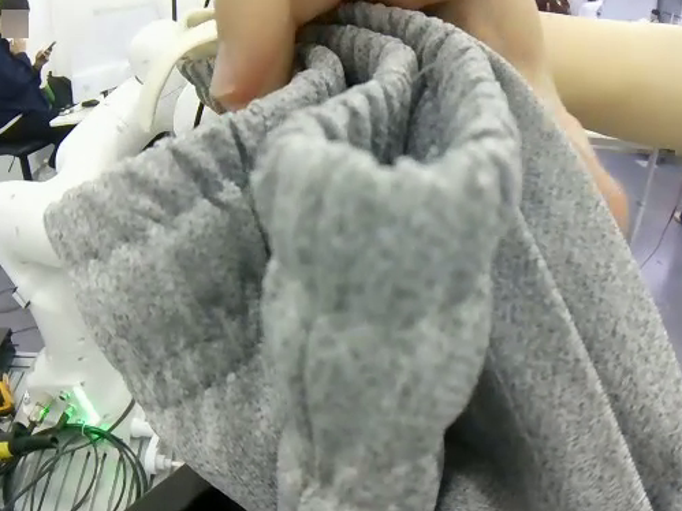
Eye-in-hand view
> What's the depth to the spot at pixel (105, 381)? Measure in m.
It's 0.71 m away.
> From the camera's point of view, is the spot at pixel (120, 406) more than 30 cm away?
Yes
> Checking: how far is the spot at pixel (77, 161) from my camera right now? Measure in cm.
The depth is 58 cm.
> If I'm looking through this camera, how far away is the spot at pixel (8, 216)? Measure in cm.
Roughly 55 cm from the viewpoint.
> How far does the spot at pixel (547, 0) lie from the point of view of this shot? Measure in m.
Looks like 3.21 m.
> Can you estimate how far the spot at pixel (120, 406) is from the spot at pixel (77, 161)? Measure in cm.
roughly 40 cm
